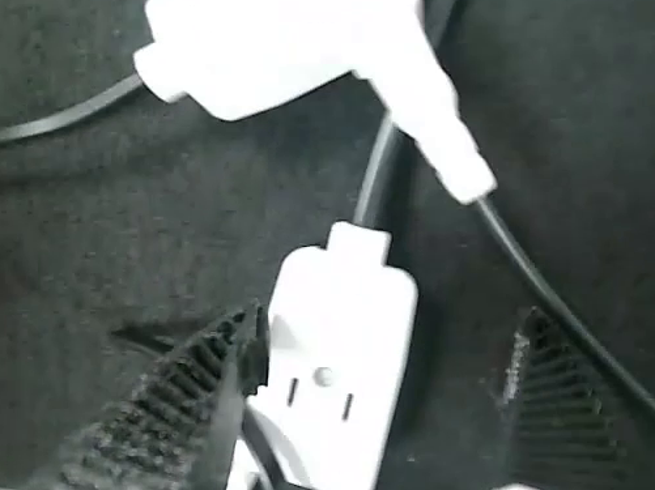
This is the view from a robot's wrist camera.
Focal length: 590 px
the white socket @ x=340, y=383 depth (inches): 4.8
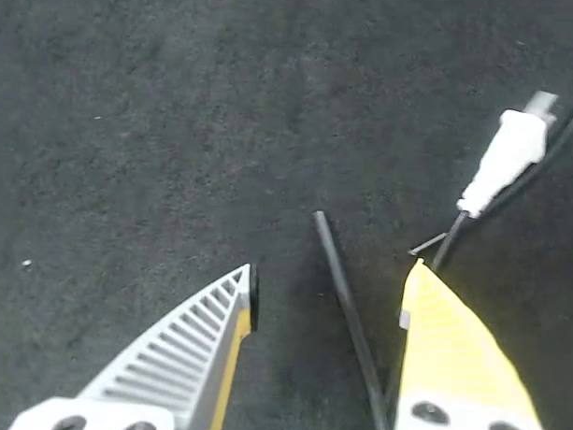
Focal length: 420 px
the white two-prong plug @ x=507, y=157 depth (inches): 6.2
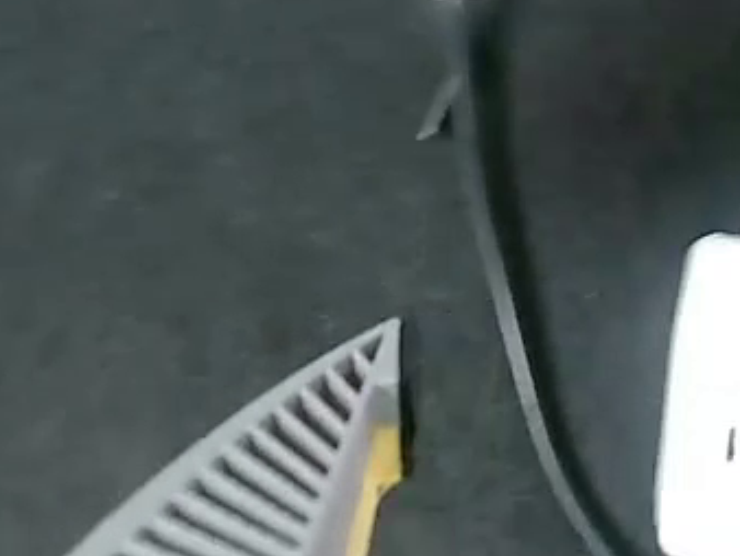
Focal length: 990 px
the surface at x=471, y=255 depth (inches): 6.7
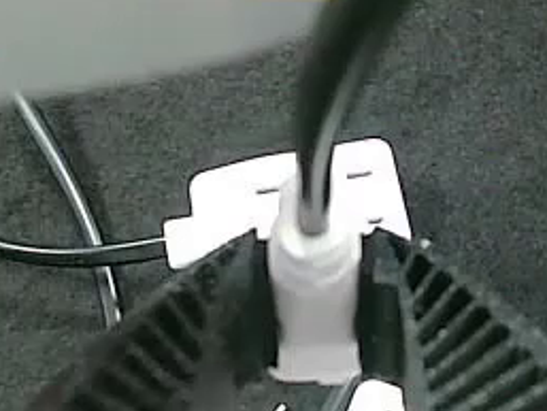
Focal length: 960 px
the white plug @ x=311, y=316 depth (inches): 5.1
